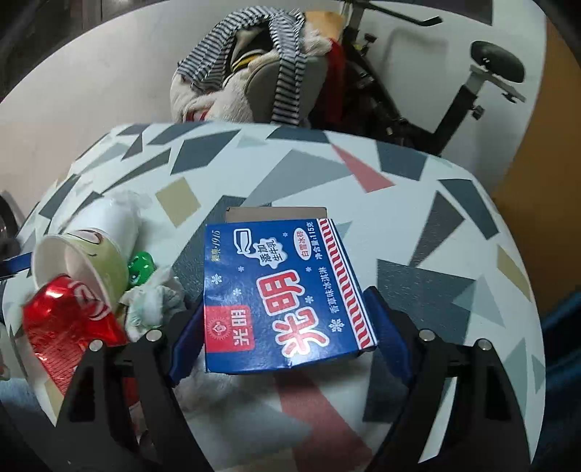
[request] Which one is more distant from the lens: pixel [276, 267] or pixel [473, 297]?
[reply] Pixel [473, 297].
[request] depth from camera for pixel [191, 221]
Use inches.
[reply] 8.9 in.
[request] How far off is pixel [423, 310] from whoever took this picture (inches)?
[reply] 6.2 in.
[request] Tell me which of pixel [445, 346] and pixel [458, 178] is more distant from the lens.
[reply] Pixel [458, 178].
